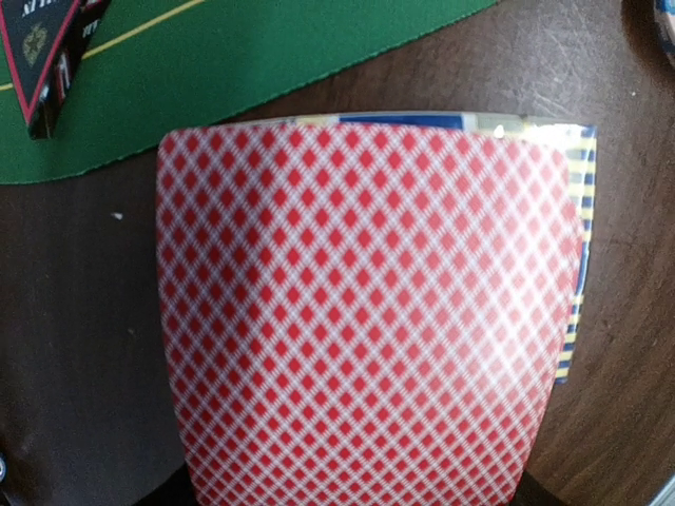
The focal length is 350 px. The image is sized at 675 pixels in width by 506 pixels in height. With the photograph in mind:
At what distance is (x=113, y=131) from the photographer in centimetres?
8.2

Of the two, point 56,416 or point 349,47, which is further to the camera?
point 56,416

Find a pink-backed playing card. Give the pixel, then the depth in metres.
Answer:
[359,306], 0.049 metres

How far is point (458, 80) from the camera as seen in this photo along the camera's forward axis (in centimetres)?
7.7

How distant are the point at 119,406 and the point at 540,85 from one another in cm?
17.8

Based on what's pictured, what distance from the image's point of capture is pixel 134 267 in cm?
9.5

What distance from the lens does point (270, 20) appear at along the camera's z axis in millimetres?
73

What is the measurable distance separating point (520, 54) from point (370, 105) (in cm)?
4.3

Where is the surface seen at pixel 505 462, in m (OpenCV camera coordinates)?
(0.029, 0.037, 0.054)

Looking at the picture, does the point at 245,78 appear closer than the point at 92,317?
Yes

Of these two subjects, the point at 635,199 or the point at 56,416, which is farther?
the point at 56,416

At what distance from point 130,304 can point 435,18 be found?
0.394 feet

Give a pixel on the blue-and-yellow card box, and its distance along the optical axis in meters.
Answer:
(586,200), 0.065 meters

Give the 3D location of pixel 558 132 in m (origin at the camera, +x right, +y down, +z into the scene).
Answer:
(0.044, -0.027, 0.061)

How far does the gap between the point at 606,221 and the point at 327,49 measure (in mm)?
91

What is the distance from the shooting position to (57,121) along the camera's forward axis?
8.0 cm

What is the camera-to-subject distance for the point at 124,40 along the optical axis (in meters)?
0.07

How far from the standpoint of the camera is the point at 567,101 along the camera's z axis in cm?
7.6

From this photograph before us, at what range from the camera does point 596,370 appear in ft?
0.33
